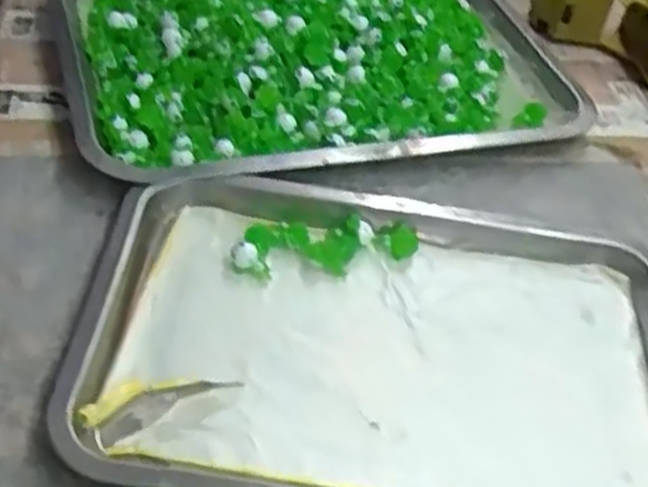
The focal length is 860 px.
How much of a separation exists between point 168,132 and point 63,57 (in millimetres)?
121

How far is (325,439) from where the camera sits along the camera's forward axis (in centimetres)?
41.5

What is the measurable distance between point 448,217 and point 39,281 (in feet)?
0.77

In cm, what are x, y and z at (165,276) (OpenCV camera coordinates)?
(-8.8, 1.8, 47.5)

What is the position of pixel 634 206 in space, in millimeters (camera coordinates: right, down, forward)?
(197, -23, 566)

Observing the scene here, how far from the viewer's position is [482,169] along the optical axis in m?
0.57

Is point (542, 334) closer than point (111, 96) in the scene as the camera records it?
Yes

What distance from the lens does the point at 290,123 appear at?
57.0 cm

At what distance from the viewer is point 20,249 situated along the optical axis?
1.557 ft

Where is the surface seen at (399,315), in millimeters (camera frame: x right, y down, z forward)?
(42, 40, 480)

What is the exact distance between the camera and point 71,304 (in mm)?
446

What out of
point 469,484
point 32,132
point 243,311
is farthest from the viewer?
point 32,132

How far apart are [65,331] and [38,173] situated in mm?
126

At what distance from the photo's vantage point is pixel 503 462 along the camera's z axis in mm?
421

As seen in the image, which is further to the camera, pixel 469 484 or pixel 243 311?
pixel 243 311

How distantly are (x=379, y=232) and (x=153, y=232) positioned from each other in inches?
5.14

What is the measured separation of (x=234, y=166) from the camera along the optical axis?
0.52m

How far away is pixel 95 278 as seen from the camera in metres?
0.45

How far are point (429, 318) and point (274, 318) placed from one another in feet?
0.29

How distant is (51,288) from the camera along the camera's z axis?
1.493 ft

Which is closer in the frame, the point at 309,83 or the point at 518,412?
the point at 518,412

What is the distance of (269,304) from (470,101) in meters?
0.23

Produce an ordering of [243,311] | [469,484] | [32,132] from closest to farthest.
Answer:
[469,484], [243,311], [32,132]
